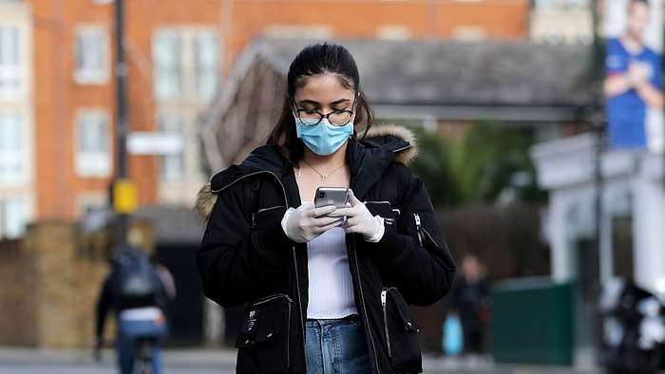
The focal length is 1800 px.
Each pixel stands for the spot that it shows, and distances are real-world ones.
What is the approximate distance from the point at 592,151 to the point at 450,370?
13.2 feet

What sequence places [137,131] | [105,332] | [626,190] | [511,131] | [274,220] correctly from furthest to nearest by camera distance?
[137,131] → [511,131] → [105,332] → [626,190] → [274,220]

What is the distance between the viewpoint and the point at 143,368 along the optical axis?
17.2 meters

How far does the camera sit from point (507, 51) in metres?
50.2

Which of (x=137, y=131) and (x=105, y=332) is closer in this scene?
(x=105, y=332)

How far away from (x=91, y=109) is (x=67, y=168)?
7.80 feet

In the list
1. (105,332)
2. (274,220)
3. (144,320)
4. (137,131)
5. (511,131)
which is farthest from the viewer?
(137,131)

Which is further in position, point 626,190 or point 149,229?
point 149,229

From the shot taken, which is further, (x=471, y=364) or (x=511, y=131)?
(x=511, y=131)

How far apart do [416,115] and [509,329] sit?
19.9 m

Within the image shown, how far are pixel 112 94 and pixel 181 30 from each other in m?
3.50

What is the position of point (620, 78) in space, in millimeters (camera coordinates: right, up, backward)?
(3525, 1330, -21953)

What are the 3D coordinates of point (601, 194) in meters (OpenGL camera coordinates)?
(3.74, -0.10, -24.94)

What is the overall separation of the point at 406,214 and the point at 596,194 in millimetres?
19642

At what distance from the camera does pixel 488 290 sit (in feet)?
96.0

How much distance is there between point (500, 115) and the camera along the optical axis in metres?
47.2

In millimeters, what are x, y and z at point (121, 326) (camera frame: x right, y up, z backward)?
(-1933, -1273, -16422)

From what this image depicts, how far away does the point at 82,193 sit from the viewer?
67750 mm

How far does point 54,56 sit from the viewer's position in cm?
6662

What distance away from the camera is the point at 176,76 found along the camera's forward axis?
66750mm

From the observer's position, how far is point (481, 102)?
153ft

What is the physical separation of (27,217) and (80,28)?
289 inches

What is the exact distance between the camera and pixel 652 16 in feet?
72.9
